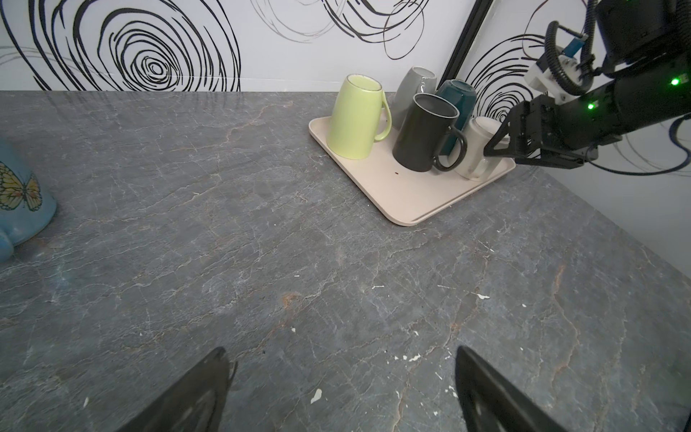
- the surface at <436, 268> distance from lens: 0.31 metres
- greater camera distance (the surface at <386, 140>, the surface at <89, 295>): the surface at <386, 140>
- the surface at <407, 101> depth (from camera): 0.48 metres
